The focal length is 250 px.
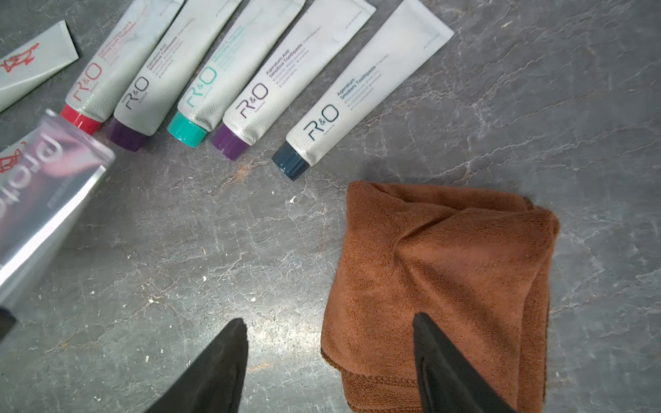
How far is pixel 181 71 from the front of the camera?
0.750 feet

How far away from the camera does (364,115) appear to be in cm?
19.9

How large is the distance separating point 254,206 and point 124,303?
0.556 feet

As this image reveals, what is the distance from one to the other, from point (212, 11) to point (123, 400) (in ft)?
1.217

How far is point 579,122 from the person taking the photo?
0.623ft

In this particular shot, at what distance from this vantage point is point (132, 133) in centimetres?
22.7

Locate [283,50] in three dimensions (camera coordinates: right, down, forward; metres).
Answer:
(-0.040, -0.124, 0.208)

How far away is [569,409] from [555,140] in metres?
0.192

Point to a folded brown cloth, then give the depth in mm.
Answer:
(457, 261), 174 mm

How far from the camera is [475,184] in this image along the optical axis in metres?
0.201

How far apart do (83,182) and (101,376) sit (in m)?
0.219

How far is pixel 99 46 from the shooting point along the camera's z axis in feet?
0.840

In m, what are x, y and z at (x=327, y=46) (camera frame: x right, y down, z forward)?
(-0.003, -0.129, 0.210)

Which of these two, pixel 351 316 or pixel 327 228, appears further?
pixel 327 228

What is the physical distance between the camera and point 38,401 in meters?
0.268

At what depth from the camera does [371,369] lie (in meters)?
0.186

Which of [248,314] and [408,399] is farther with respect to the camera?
[248,314]
